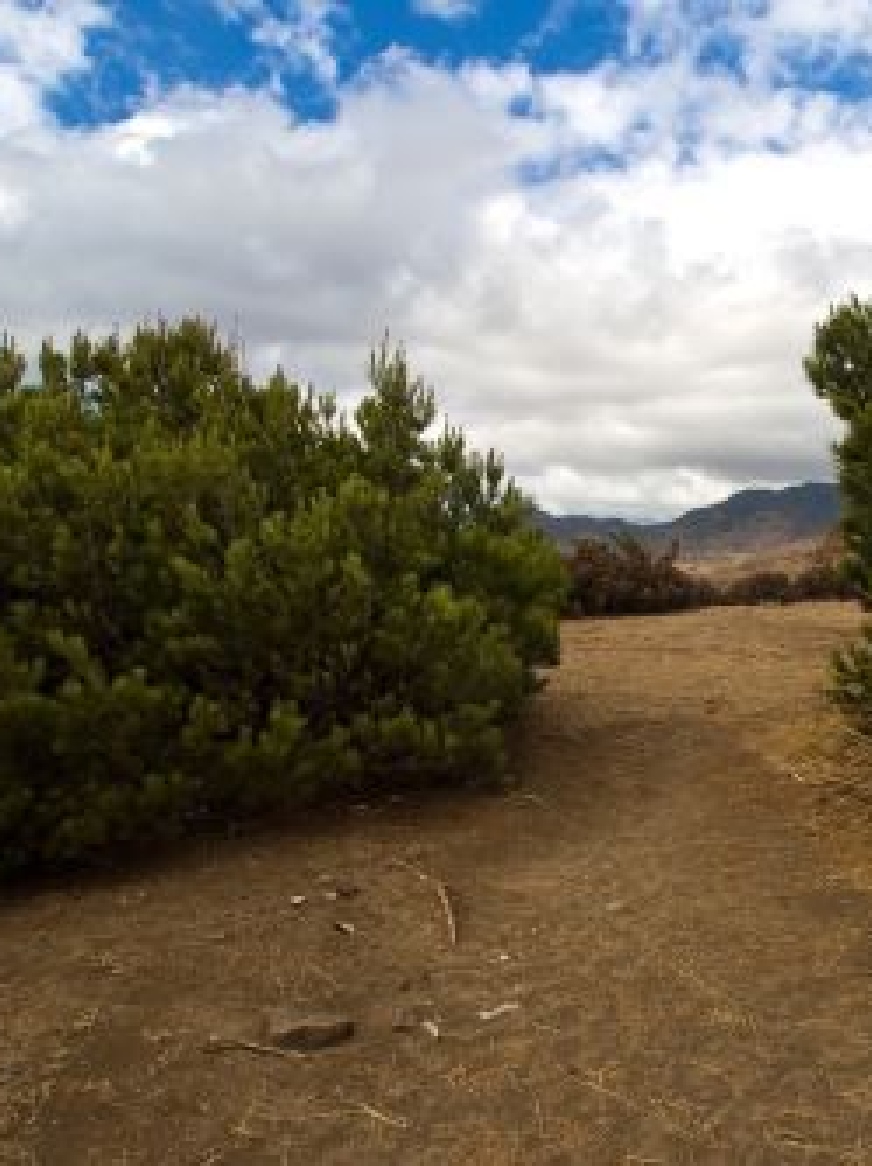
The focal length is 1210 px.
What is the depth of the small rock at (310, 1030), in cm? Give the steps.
Edge pixels: (266, 1029), (355, 1033)
Real size: about 29.4 cm
Apparent size = sqrt((355 - 266)^2 + (1033 - 1029)^2) = 89 px
Depth = focal length * real size / apparent size = 1210 * 29.4 / 89 = 399.7 cm
